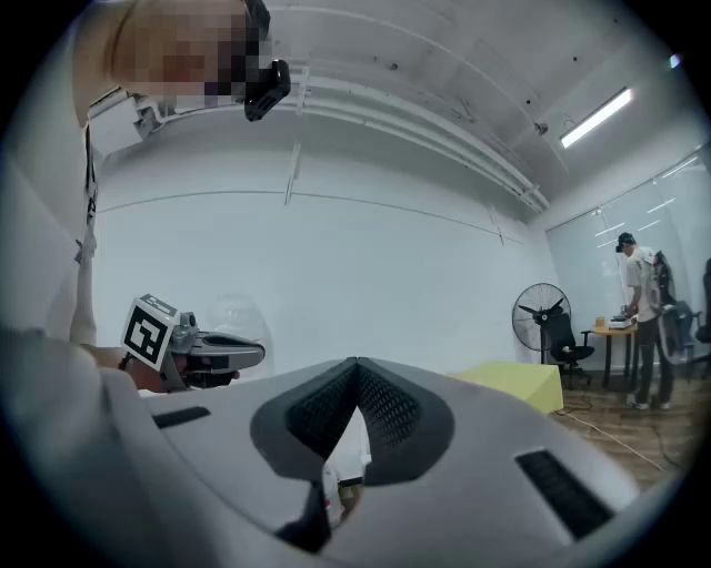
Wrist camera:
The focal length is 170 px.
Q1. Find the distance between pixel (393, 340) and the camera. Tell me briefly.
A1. It's roughly 43.5 in from the lens.

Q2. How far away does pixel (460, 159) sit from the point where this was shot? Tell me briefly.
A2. The camera is 53.8 in from pixel (460, 159).

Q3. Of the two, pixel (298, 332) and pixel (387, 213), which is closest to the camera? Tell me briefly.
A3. It looks like pixel (298, 332) is nearer.

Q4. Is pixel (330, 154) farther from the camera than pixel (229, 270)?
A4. yes

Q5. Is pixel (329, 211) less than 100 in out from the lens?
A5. yes

